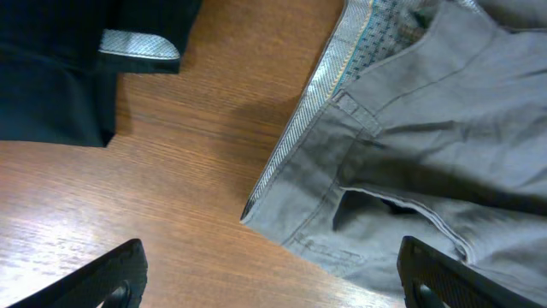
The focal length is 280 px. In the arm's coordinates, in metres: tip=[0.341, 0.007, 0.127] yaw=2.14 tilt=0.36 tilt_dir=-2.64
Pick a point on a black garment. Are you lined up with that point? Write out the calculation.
Black garment: pixel (57, 74)
Spot straight below the gripper: (269, 192)
Gap right in the image ≈ -0.151 m
Gap up in the image ≈ 0.080 m
Image right, in the arm's axes = (cos(yaw), sin(yaw)) = (cos(2.14), sin(2.14)) = (-0.539, 0.842)
Image up, in the arm's axes = (-sin(yaw), cos(yaw)) = (-0.842, -0.539)
Move = gap right · image right + gap up · image up = -0.151 · (-0.539, 0.842) + 0.080 · (-0.842, -0.539) = (0.014, -0.170) m
New position = tip + move = (0.341, 0.007) + (0.014, -0.170) = (0.355, -0.163) m
Length of the move = √(0.014² + (-0.170)²) = 0.171 m
Lined up (within 0.02 m)? 0.171 ≥ 0.02, so no
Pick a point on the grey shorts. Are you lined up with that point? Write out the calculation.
Grey shorts: pixel (414, 161)
Spot straight below the gripper: (269, 192)
Gap right in the image ≈ 0.111 m
Gap up in the image ≈ 0.018 m
Image right, in the arm's axes = (cos(yaw), sin(yaw)) = (cos(2.14), sin(2.14)) = (-0.539, 0.842)
Image up, in the arm's axes = (-sin(yaw), cos(yaw)) = (-0.842, -0.539)
Move = gap right · image right + gap up · image up = 0.111 · (-0.539, 0.842) + 0.018 · (-0.842, -0.539) = (-0.075, 0.084) m
New position = tip + move = (0.341, 0.007) + (-0.075, 0.084) = (0.266, 0.091) m
Length of the move = √((-0.075)² + 0.084²) = 0.113 m
Lined up (within 0.02 m)? 0.113 ≥ 0.02, so no
